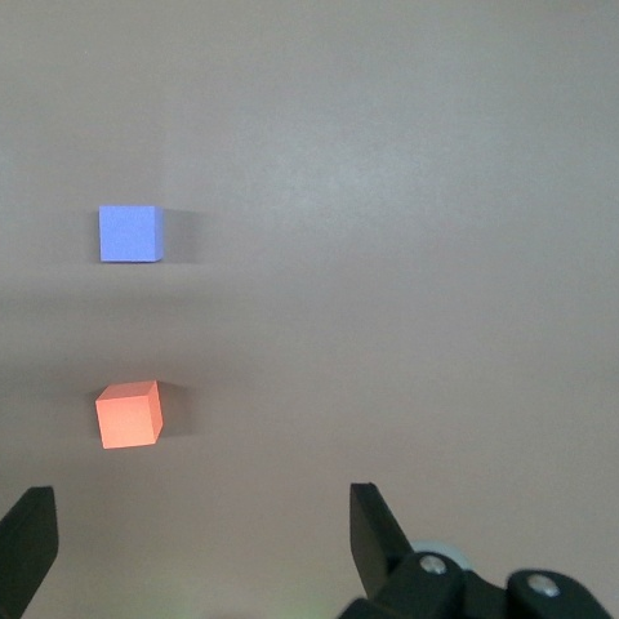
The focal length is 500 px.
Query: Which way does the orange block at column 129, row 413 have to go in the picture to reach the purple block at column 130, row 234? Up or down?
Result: up
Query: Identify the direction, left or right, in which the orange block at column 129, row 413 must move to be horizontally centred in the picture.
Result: right
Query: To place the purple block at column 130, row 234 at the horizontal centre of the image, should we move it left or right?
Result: right
